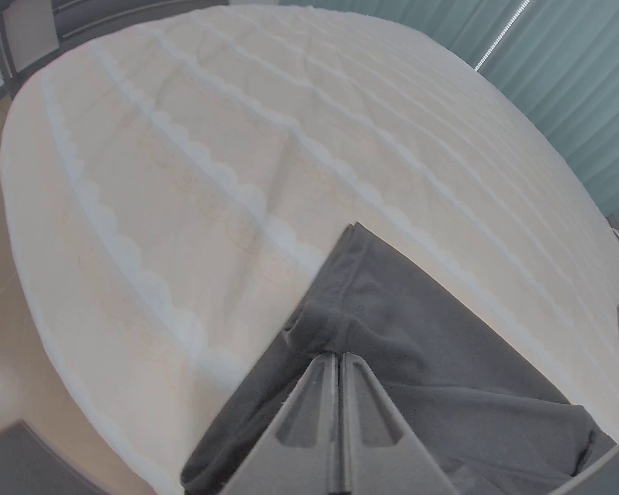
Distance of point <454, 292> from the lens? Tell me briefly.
Around 6 in.

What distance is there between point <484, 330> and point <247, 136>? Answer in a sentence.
The distance is about 9 in.

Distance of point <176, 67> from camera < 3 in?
no

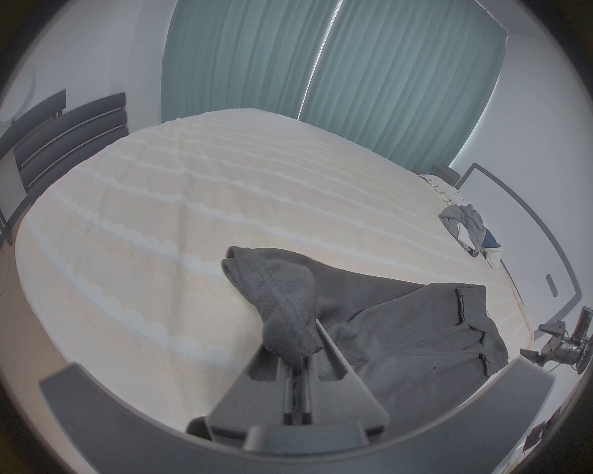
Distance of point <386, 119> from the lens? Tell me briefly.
Around 45 in.

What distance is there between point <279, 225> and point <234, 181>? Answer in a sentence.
The distance is about 5 in.

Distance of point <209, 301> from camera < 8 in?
yes

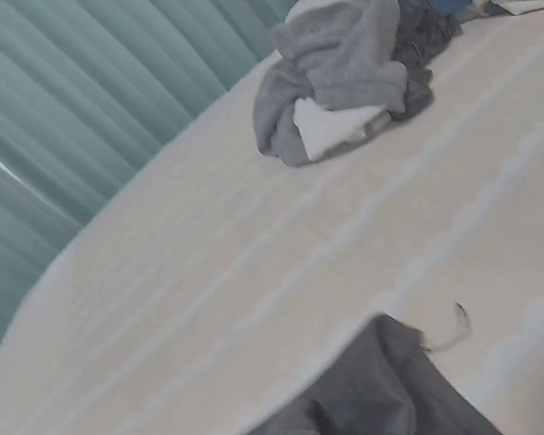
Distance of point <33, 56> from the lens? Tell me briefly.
Around 45 in.

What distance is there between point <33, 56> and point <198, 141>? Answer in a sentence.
The distance is about 40 in.

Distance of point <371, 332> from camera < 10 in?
yes

